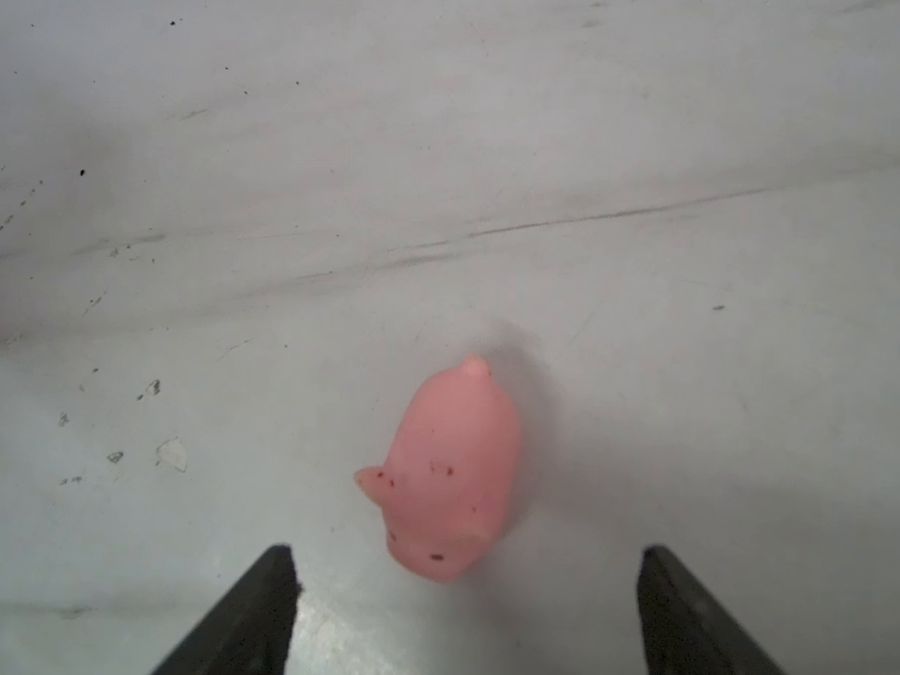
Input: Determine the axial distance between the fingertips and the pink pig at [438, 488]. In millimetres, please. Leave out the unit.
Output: 17
